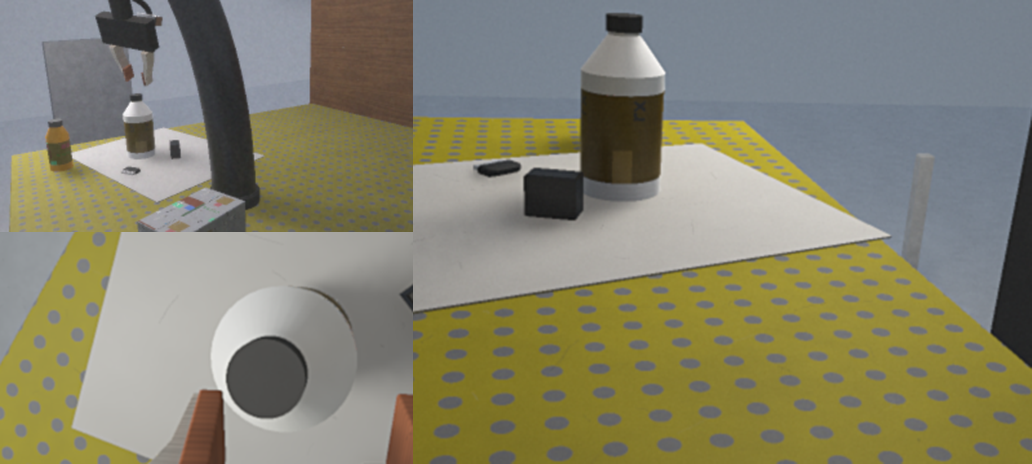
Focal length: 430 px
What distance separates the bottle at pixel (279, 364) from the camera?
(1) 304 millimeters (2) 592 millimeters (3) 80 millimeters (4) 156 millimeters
(4) 156 millimeters

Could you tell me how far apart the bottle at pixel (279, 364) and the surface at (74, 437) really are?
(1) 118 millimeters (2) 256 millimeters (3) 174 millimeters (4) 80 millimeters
(2) 256 millimeters

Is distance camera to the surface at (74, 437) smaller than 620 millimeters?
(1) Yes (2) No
(1) Yes

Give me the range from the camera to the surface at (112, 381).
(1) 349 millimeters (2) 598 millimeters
(1) 349 millimeters

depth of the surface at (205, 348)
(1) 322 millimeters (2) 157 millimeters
(1) 322 millimeters

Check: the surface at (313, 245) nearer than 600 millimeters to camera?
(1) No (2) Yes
(2) Yes

